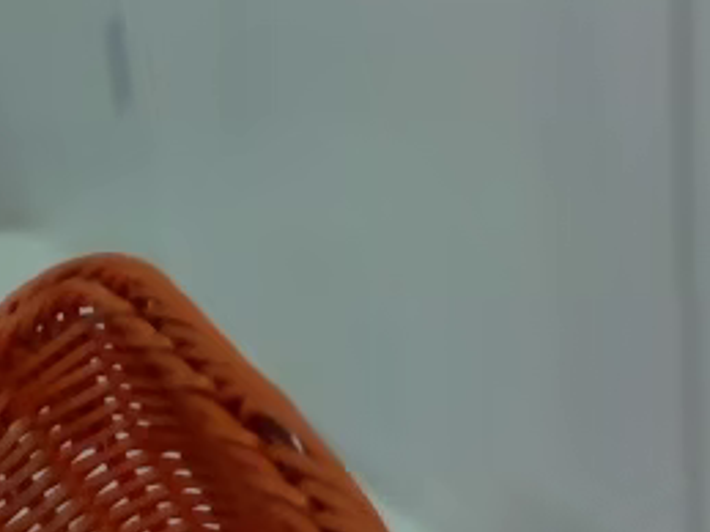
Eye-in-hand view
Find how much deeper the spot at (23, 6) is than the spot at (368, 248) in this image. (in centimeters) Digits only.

25.7

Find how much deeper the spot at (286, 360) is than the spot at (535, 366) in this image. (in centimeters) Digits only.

18.2

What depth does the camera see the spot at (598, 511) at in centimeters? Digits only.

56.2

